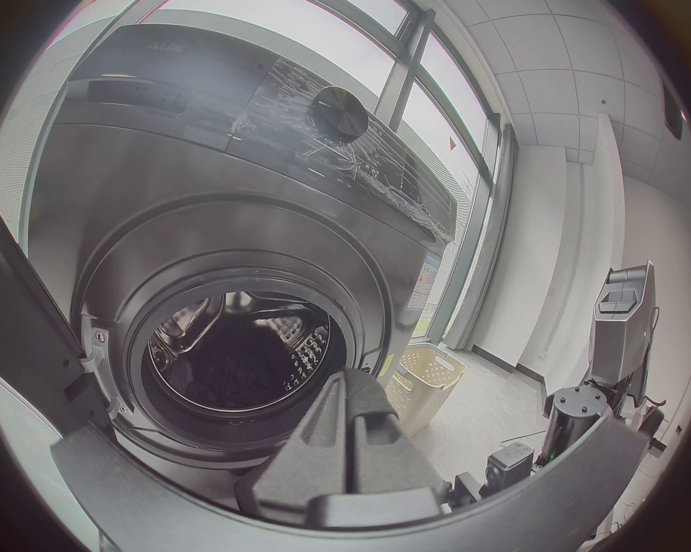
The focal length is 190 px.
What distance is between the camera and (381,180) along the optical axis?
0.196m

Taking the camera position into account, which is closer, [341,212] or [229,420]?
[341,212]

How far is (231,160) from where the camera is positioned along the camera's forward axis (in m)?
0.121

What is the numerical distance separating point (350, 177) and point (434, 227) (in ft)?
0.567

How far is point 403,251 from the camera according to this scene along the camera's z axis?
26.4 centimetres

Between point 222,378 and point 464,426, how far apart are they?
3.824 ft

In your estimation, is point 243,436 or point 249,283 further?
point 243,436

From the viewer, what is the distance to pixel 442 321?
6.104 ft

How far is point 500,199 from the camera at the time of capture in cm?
161.4

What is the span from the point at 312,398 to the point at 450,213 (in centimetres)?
43.8

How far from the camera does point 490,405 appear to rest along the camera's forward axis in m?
0.930

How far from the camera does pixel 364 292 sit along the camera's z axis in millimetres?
255

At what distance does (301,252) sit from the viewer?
190mm

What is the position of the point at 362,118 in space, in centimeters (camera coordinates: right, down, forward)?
(1.8, -16.3, 15.6)

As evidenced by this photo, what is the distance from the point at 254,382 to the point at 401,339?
34.0 cm

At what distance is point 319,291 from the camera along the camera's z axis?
0.704 ft

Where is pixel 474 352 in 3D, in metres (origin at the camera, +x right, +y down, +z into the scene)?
(1.619, 0.951, 1.941)

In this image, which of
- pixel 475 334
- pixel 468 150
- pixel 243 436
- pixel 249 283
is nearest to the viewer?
pixel 249 283

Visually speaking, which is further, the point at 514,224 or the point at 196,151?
the point at 514,224

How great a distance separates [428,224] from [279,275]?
0.757 feet

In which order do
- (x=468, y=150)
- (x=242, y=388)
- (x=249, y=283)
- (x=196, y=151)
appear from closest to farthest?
(x=196, y=151) → (x=249, y=283) → (x=242, y=388) → (x=468, y=150)

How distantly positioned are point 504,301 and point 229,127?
253.6 cm

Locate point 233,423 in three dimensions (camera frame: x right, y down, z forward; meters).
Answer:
(-0.202, 0.267, 0.251)
